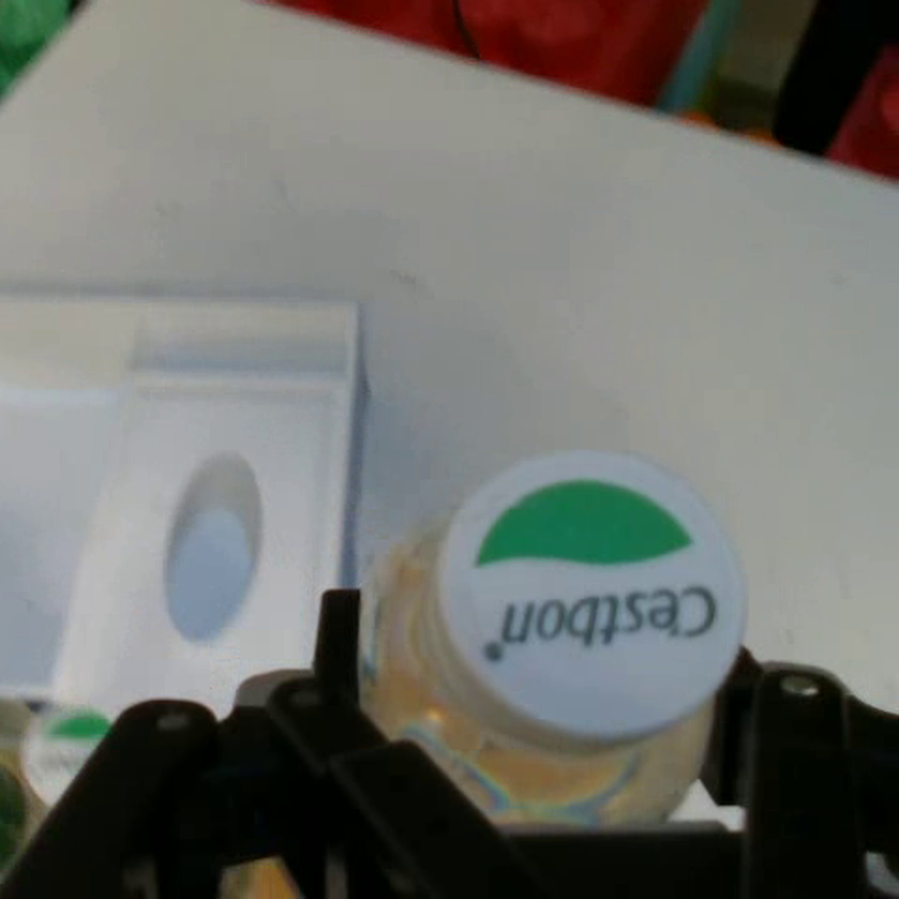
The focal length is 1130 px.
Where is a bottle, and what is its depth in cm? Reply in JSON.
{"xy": [551, 635], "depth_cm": 13.6}
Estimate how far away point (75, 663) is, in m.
0.450
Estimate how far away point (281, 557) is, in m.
0.462
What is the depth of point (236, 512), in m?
0.522
